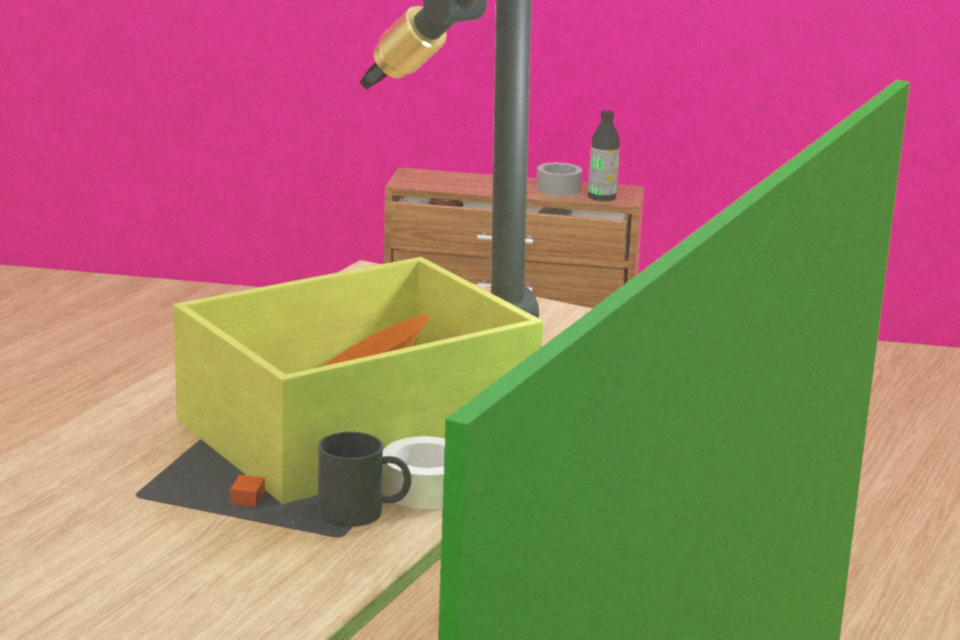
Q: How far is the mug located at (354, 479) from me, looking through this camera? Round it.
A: roughly 2.2 m
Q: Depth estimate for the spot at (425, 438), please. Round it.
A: roughly 2.4 m
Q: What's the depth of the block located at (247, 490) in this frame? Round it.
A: roughly 2.3 m
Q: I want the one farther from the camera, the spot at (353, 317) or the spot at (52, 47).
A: the spot at (52, 47)
